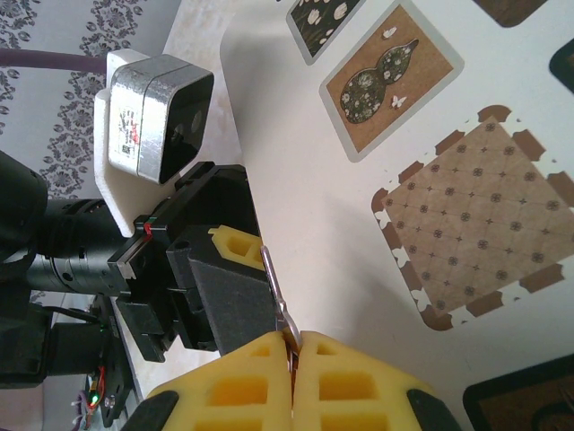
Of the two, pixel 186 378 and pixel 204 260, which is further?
pixel 204 260

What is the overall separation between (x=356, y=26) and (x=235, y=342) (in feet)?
0.428

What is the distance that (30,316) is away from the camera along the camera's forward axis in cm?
39.1

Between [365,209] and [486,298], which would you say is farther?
[365,209]

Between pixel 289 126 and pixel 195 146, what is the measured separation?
4.8 centimetres

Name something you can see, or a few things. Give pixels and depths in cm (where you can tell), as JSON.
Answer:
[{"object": "key", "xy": [274, 292]}, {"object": "beige box", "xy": [430, 224], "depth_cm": 8.1}]

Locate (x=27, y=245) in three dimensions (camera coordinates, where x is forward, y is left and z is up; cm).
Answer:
(17.5, 13.0, -1.3)

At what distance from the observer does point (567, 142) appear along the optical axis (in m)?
0.064

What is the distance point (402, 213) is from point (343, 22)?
7.8 cm

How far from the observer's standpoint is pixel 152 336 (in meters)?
0.160

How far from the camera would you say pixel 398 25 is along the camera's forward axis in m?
0.105

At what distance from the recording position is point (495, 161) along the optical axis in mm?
72

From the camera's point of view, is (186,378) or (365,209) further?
(365,209)

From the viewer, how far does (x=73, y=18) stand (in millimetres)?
560

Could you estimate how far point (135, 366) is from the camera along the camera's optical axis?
0.392 meters

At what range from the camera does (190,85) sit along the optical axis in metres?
0.132

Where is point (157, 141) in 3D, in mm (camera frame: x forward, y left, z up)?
(129, 48, 29)
